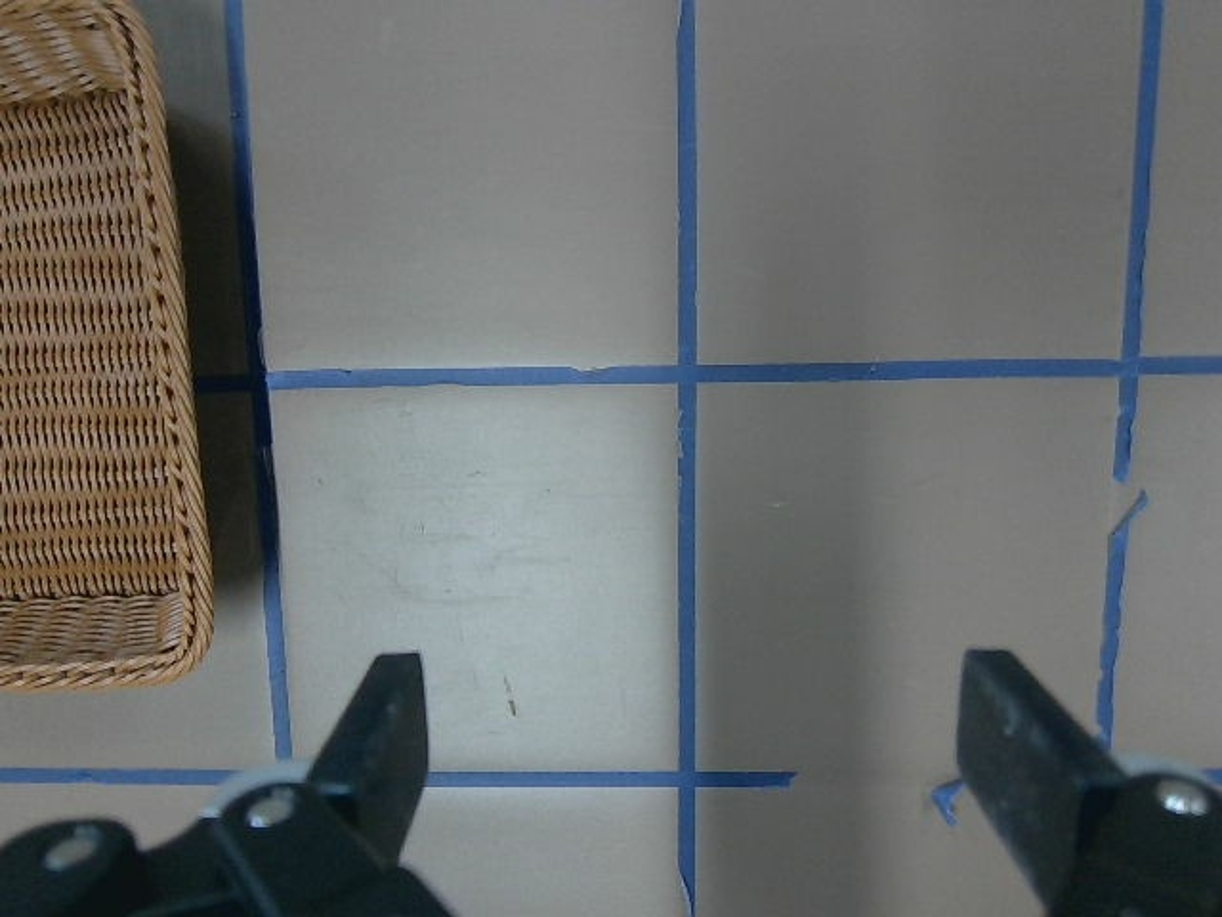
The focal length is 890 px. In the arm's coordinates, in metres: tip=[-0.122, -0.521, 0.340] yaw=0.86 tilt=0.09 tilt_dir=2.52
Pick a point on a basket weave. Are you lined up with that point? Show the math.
Basket weave: pixel (104, 533)
Spot straight below the gripper: (667, 455)
Gap right in the image ~ -0.309 m
Gap up in the image ~ -0.036 m
Image right, in the arm's axes = (cos(yaw), sin(yaw)) = (cos(0.86), sin(0.86)) = (0.652, 0.758)
Image up, in the arm's axes = (-sin(yaw), cos(yaw)) = (-0.758, 0.652)
Move = gap right * image right + gap up * image up = -0.309 * (0.652, 0.758) + (-0.036) * (-0.758, 0.652) = (-0.174, -0.258) m
Goal = tip + move = (-0.122, -0.521) + (-0.174, -0.258) = (-0.296, -0.779) m
Distance to move = sqrt((-0.174)**2 + (-0.258)**2) = 0.311 m
Lined up (within 0.02 m)? 0.311 >= 0.02, so no
